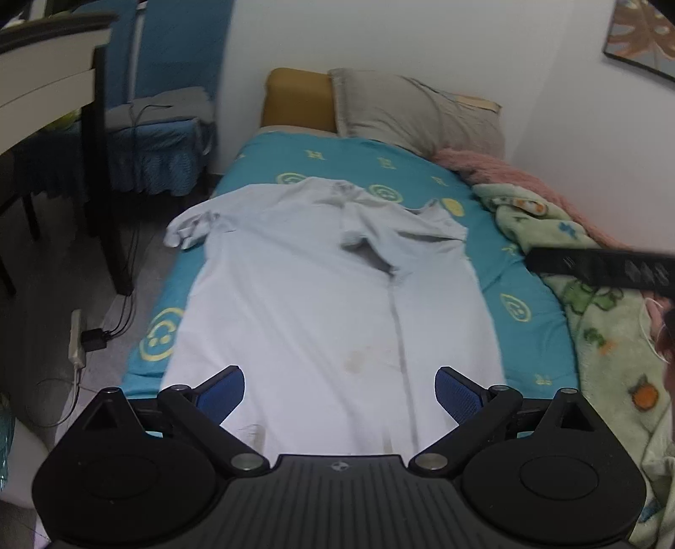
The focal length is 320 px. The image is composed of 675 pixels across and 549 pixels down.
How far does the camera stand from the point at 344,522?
4.4cm

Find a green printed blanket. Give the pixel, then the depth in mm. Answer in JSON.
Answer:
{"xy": [591, 304], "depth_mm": 489}

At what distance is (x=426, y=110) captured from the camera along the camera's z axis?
89.9 cm

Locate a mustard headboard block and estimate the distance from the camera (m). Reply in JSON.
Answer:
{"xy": [298, 99], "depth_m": 0.903}

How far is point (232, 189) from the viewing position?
560 millimetres

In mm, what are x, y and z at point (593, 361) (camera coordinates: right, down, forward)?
(443, 116, 413)

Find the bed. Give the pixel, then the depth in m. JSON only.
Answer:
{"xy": [426, 169], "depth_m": 0.884}

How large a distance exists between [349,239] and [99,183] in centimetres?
59.1

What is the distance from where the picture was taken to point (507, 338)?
46.0 cm

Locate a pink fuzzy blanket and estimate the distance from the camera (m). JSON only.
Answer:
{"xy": [498, 169], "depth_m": 0.809}

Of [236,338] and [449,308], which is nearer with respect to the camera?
[236,338]

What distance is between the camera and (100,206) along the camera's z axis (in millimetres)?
563

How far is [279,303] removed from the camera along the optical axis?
0.37 m

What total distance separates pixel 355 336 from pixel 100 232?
0.71 metres

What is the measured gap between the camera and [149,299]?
78.3 cm

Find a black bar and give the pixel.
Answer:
[603, 266]

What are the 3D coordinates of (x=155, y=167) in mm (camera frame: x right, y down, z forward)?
(-556, -380, 758)

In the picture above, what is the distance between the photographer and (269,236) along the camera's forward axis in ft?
1.46

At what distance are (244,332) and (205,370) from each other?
0.06m

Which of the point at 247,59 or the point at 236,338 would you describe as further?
the point at 247,59

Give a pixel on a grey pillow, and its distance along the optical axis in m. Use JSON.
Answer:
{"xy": [418, 110], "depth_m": 0.895}

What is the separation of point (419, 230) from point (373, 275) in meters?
0.17

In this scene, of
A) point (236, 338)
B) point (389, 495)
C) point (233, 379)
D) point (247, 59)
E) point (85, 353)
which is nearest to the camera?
point (389, 495)
